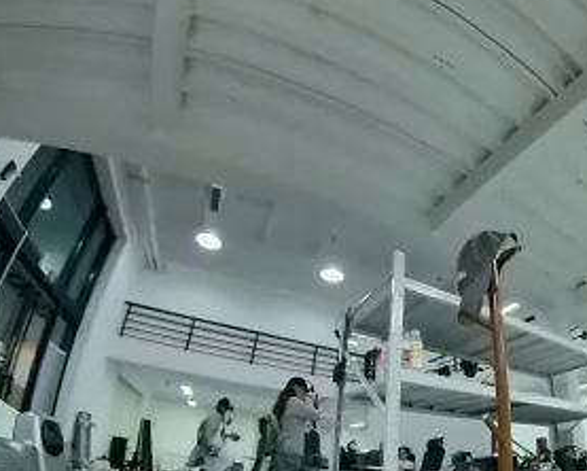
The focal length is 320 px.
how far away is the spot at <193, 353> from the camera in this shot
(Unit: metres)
6.480 m
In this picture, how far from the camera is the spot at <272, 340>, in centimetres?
656.5 cm
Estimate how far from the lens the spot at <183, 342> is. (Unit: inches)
258.3 in
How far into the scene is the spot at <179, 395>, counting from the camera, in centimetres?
655.1 cm
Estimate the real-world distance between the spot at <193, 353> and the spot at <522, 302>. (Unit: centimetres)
611.5 cm
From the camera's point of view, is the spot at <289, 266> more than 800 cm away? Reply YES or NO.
NO
